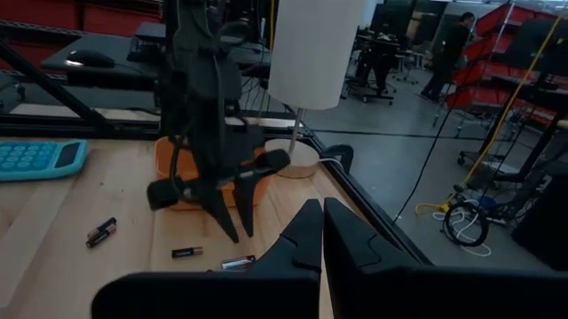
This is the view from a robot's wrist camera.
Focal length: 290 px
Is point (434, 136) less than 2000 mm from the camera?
no
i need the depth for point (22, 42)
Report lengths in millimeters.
2030 mm
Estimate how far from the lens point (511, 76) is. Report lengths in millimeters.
3124 mm
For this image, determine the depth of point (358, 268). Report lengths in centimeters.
6.0 cm
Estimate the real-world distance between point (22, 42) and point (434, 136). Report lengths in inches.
168.8 in
